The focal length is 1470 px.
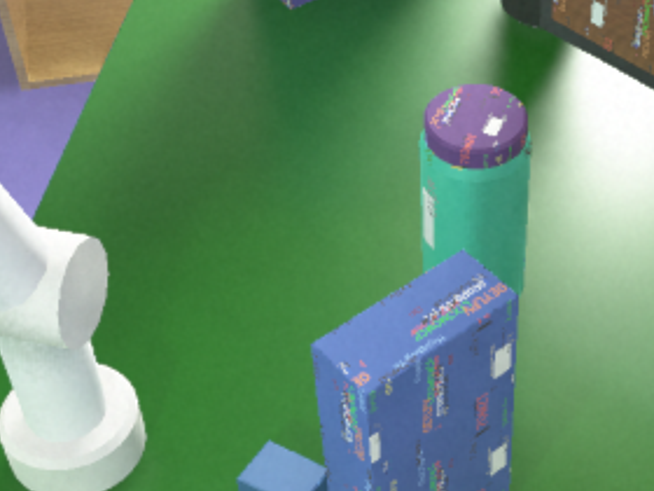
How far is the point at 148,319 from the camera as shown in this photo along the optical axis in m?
0.899

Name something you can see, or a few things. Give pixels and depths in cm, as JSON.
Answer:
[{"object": "block", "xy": [283, 482], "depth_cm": 78.7}, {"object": "jar", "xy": [475, 181], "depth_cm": 79.4}, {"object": "box", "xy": [419, 419], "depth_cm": 67.1}]

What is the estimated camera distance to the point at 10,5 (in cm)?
234.9

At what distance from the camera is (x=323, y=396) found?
67.2 centimetres

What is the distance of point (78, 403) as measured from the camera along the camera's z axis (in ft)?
2.555
